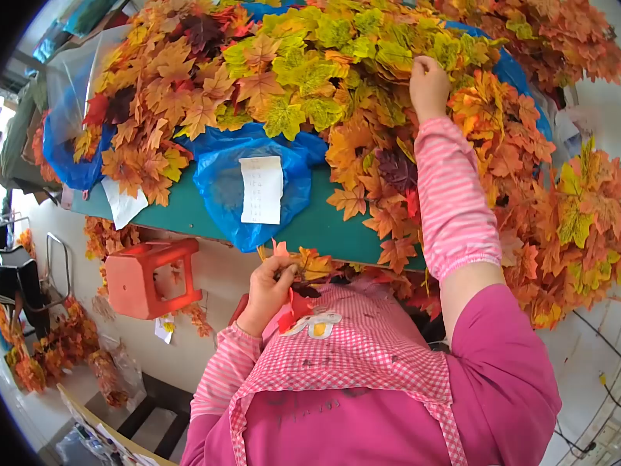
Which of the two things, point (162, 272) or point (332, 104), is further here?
point (162, 272)

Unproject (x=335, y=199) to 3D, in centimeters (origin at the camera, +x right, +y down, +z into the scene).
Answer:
(5.4, -7.3, 51.9)

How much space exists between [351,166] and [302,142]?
0.114 metres

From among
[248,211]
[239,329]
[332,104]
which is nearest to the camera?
[239,329]

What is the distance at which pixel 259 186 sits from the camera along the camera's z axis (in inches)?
19.04

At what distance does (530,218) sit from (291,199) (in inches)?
21.88

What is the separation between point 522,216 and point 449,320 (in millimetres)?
285

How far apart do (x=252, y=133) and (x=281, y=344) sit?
0.394m

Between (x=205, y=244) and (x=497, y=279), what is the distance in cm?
133.8

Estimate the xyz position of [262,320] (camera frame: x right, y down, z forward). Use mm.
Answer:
(-81, 141, 365)

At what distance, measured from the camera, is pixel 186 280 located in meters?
1.121

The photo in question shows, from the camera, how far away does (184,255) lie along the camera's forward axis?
108.0 centimetres

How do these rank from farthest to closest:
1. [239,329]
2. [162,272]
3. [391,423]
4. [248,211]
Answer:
[162,272], [248,211], [239,329], [391,423]

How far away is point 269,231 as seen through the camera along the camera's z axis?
0.514 metres

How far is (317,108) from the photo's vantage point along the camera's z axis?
418mm

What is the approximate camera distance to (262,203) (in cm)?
49.3

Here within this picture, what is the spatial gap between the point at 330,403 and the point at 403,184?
0.409 meters

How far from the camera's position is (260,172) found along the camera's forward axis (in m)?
0.471

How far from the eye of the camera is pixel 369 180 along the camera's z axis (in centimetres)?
47.9

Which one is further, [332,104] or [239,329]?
[332,104]

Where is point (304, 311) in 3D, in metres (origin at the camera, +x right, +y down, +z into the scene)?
(-0.011, 0.131, 0.383)

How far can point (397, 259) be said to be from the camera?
1.681 feet

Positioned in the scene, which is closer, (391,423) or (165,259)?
(391,423)
